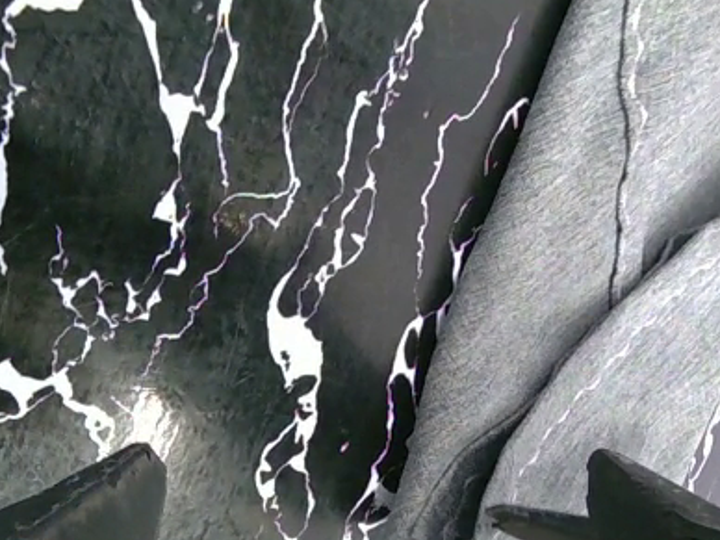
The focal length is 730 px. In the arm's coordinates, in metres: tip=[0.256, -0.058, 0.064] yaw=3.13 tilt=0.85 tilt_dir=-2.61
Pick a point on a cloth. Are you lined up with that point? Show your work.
Cloth: pixel (680, 128)
Spot straight below the gripper: (227, 368)
Error right in the image: about 0.208 m
Error up in the image: about 0.041 m
Image right, in the arm's axes = (cos(yaw), sin(yaw)) = (cos(3.13), sin(3.13)) = (-1.000, 0.012)
Image up, in the arm's axes = (-sin(yaw), cos(yaw)) = (-0.012, -1.000)
Move = error right * image right + error up * image up = 0.208 * (-1.000, 0.012) + 0.041 * (-0.012, -1.000) = (-0.208, -0.039) m
Goal = tip + move = (0.256, -0.058) + (-0.208, -0.039) = (0.048, -0.097) m
Length of the move = sqrt((-0.208)^2 + (-0.039)^2) = 0.212 m
Lined up (within 0.02 m)? 0.212 >= 0.02, so no
